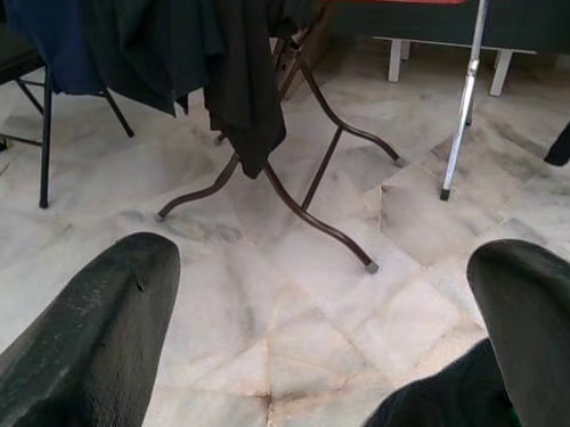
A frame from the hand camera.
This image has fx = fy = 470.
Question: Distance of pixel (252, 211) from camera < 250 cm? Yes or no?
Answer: Yes

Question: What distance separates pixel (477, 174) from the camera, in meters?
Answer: About 1.273 m

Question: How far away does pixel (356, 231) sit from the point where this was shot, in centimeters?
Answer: About 113.3 cm

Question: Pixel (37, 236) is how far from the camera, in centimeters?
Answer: About 118.1 cm

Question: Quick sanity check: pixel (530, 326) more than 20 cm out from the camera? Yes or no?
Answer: No

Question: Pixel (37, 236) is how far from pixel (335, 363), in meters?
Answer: About 0.822 m

